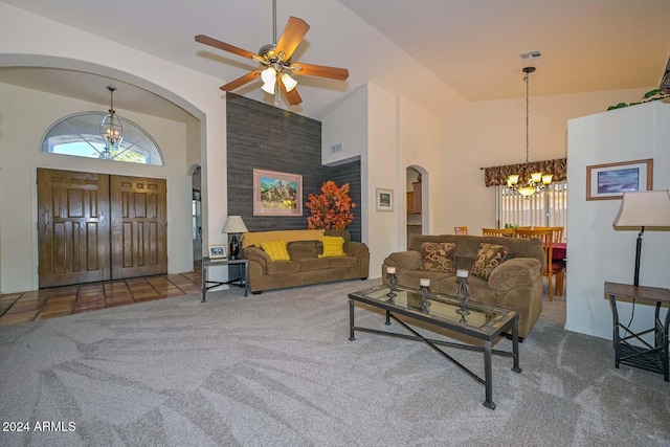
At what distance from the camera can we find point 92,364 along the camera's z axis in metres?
2.23

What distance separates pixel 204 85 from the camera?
471 cm

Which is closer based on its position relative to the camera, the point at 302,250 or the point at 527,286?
the point at 527,286

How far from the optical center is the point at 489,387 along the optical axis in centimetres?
170

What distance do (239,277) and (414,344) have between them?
3480 mm

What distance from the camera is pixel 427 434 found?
1.48 metres

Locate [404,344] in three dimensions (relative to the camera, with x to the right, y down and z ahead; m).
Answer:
(0.62, 1.08, 2.55)

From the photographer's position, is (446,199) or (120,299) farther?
(446,199)

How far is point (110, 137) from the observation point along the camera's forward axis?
5051mm

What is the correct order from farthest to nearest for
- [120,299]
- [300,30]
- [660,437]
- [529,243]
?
[120,299], [529,243], [300,30], [660,437]

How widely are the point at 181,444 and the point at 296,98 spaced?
3.37 meters

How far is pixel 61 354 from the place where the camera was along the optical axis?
2.42 m

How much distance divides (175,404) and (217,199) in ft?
12.2

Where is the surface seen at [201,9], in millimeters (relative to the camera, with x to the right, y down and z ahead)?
(-1600, -2559, 3422)

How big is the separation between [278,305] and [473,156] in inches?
233

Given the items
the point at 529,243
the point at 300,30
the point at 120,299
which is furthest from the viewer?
the point at 120,299

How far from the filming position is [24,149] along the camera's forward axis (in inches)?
184

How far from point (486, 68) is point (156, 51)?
5316mm

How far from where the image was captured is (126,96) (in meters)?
5.08

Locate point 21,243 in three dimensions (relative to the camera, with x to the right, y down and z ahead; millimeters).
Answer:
(-5113, 324, 4656)

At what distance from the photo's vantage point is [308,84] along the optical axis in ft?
17.4

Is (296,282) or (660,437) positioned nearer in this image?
(660,437)

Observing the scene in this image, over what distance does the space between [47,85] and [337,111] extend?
495 centimetres
